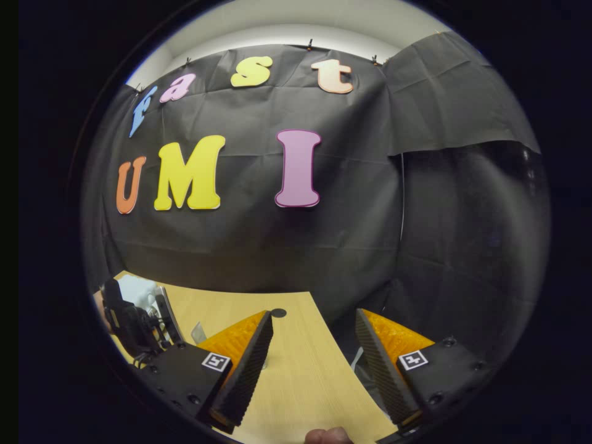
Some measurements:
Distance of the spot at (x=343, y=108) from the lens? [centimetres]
approx. 71.8 centimetres
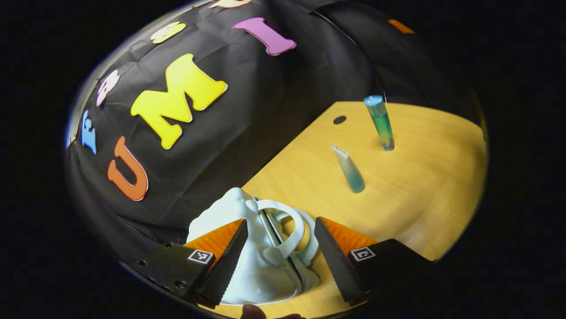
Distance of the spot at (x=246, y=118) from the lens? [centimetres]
approx. 46.4 centimetres
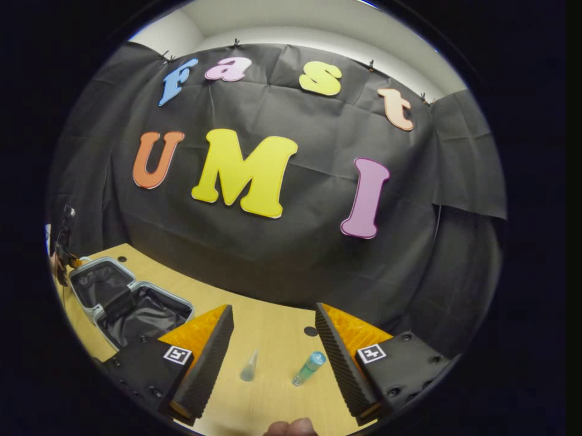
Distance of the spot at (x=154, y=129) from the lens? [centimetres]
approx. 69.0 centimetres
